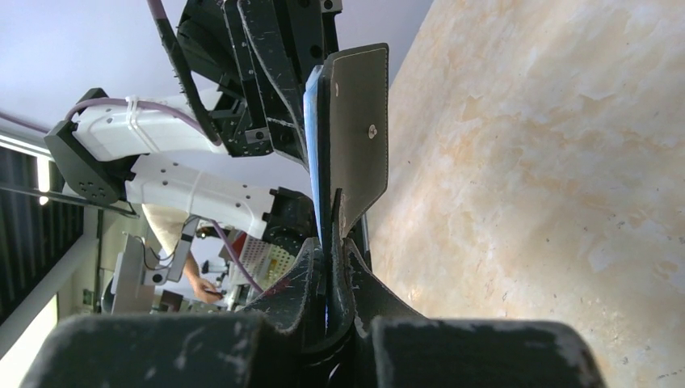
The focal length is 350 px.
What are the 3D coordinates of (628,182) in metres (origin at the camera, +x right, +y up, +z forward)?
(0.154, 0.008, 0.186)

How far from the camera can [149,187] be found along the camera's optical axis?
47.1 cm

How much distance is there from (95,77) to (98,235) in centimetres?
437.6

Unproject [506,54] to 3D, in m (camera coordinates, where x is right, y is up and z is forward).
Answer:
(0.158, 0.136, 0.334)

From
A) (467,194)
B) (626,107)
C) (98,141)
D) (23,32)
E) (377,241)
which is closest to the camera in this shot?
(626,107)

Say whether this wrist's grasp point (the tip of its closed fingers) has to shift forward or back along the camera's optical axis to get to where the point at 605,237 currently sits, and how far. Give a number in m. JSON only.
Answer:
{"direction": "forward", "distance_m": 0.039}

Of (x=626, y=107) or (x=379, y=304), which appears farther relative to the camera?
(x=626, y=107)

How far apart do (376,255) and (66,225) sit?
4.744 m

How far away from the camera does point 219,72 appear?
0.323 m

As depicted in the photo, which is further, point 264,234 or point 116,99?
point 264,234

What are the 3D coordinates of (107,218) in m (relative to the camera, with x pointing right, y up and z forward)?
(-2.930, -0.277, 4.301)

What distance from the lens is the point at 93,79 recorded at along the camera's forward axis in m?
0.712

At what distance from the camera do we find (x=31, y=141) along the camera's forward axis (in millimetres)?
780

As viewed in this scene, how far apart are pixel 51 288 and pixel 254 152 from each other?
4.666 m

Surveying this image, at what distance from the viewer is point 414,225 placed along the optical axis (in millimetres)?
404

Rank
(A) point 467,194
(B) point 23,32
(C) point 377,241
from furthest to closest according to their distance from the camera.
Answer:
(B) point 23,32
(C) point 377,241
(A) point 467,194

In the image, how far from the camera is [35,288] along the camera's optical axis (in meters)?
3.685

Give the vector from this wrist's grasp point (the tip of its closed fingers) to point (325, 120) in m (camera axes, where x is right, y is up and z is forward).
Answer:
(-0.002, 0.048, -0.021)

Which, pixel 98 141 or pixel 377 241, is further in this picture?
pixel 377 241

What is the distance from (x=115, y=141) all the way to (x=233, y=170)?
44.1cm

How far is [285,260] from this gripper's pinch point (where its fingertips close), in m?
0.869

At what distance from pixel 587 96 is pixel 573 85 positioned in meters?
0.019

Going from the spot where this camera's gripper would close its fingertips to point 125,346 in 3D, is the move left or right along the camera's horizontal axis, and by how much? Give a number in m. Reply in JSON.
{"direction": "left", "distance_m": 0.016}

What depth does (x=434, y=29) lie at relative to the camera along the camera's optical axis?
541mm

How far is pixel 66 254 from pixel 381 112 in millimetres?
5068

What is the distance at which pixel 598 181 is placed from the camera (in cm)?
20.2

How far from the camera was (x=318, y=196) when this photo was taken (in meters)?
0.133
